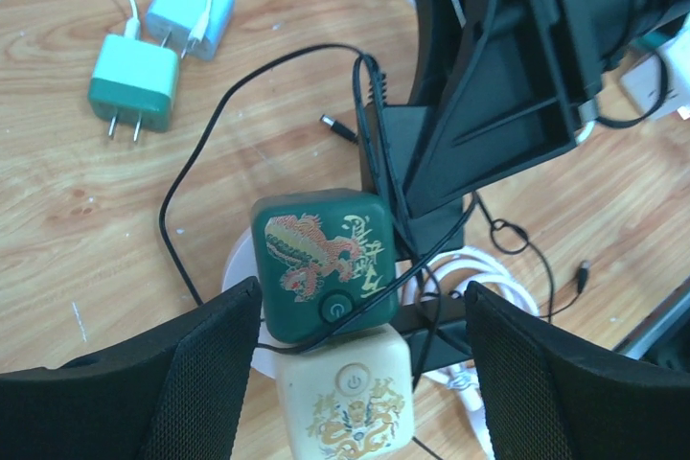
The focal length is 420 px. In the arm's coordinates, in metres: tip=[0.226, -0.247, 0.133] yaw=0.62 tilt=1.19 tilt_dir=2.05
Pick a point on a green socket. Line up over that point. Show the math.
Green socket: pixel (323, 264)
Where the gripper would land: (350, 290)
Gap right in the image ≈ -0.012 m
Gap up in the image ≈ 0.009 m
Image right, in the arm's axes = (cos(yaw), sin(yaw)) = (cos(0.62), sin(0.62)) = (0.814, 0.581)
Image up, in the arm's axes = (-sin(yaw), cos(yaw)) = (-0.581, 0.814)
Move = gap right · image right + gap up · image up = -0.012 · (0.814, 0.581) + 0.009 · (-0.581, 0.814) = (-0.015, 0.000) m
Target = tip + move = (0.226, -0.247) + (-0.015, 0.000) = (0.211, -0.247) m
Distance to move = √((-0.015)² + 0.000²) = 0.015 m
Lined up before the move (within 0.02 m)? 0.015 < 0.02, so yes
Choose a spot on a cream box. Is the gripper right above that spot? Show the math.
Cream box: pixel (347, 403)
Where the gripper would land: (350, 290)
Gap right in the image ≈ 0.007 m
Gap up in the image ≈ -0.044 m
Image right, in the arm's axes = (cos(yaw), sin(yaw)) = (cos(0.62), sin(0.62)) = (0.814, 0.581)
Image up, in the arm's axes = (-sin(yaw), cos(yaw)) = (-0.581, 0.814)
Move = gap right · image right + gap up · image up = 0.007 · (0.814, 0.581) + (-0.044) · (-0.581, 0.814) = (0.031, -0.032) m
Target = tip + move = (0.226, -0.247) + (0.031, -0.032) = (0.257, -0.279) m
Distance to move = √(0.031² + (-0.032)²) = 0.045 m
Lined up (within 0.02 m)? 0.045 ≥ 0.02, so no
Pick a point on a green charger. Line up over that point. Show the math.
Green charger: pixel (134, 85)
Where the gripper would land: (350, 290)
Gap right in the image ≈ -0.107 m
Gap up in the image ≈ 0.119 m
Image right, in the arm's axes = (cos(yaw), sin(yaw)) = (cos(0.62), sin(0.62)) = (0.814, 0.581)
Image up, in the arm's axes = (-sin(yaw), cos(yaw)) = (-0.581, 0.814)
Move = gap right · image right + gap up · image up = -0.107 · (0.814, 0.581) + 0.119 · (-0.581, 0.814) = (-0.156, 0.035) m
Target = tip + move = (0.226, -0.247) + (-0.156, 0.035) = (0.070, -0.212) m
Distance to move = √((-0.156)² + 0.035²) = 0.160 m
Lined up before the move (within 0.02 m)? 0.160 ≥ 0.02, so no
